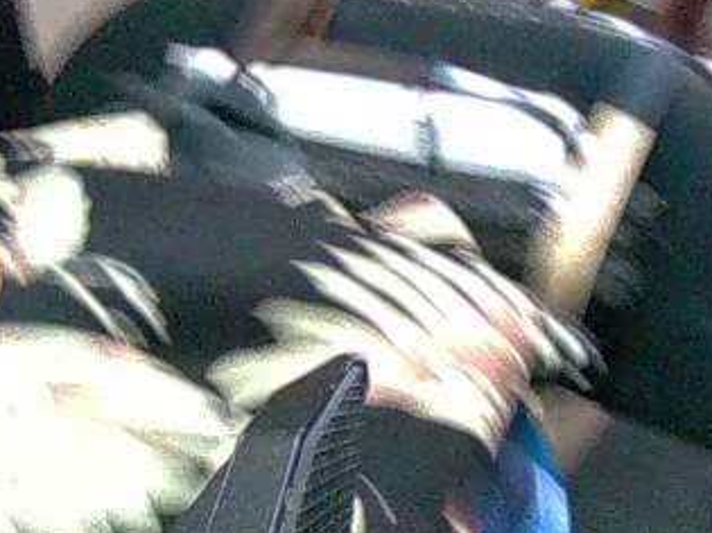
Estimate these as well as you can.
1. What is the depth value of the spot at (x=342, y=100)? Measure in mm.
394
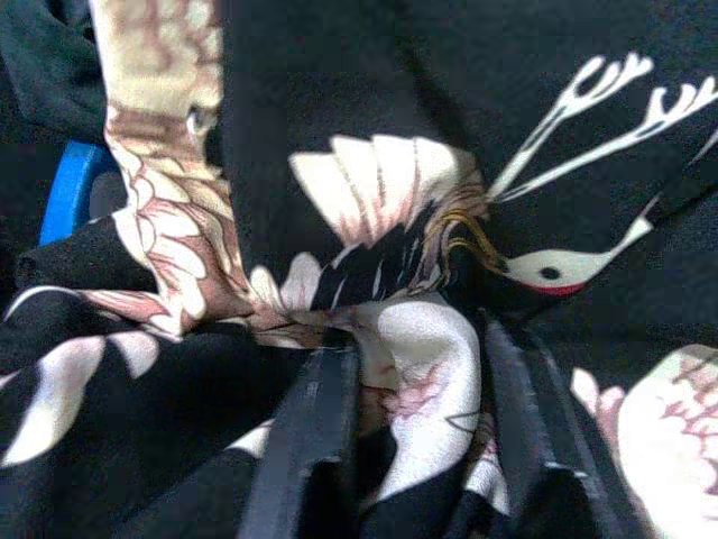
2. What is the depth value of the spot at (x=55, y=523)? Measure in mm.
65
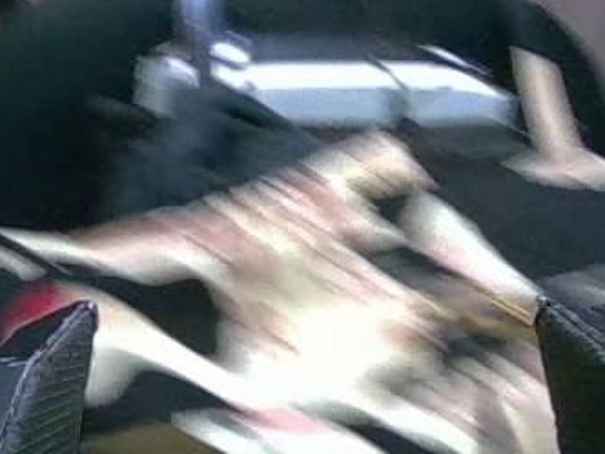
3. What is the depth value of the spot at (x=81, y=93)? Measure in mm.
337
